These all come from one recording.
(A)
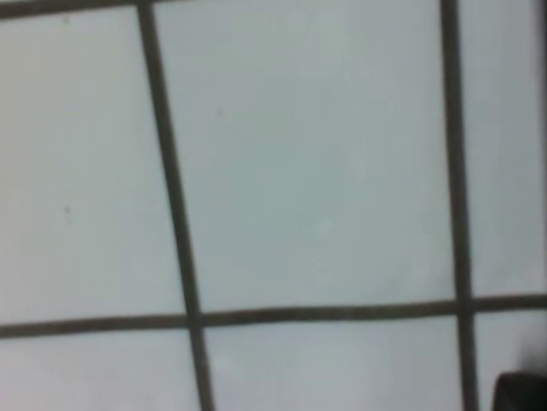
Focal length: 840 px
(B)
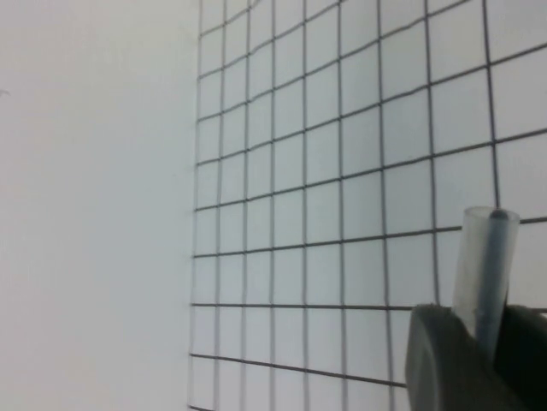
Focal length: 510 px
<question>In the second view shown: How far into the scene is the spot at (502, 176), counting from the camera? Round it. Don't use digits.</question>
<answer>Thirty-eight centimetres</answer>
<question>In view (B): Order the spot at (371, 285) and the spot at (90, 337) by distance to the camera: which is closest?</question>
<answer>The spot at (371, 285)</answer>
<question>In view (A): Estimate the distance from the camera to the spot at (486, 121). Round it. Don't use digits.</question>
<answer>Fourteen centimetres</answer>
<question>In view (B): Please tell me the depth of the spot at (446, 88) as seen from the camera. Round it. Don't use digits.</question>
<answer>Forty-three centimetres</answer>
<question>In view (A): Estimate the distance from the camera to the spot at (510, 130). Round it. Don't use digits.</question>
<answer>Fourteen centimetres</answer>
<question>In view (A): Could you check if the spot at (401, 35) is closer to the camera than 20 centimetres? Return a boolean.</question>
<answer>True</answer>
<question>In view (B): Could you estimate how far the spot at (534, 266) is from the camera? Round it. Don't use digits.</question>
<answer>Thirty-five centimetres</answer>
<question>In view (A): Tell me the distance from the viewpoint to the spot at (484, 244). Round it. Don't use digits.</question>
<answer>Fifteen centimetres</answer>
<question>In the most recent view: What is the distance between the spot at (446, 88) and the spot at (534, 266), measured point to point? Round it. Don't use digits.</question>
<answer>Sixteen centimetres</answer>
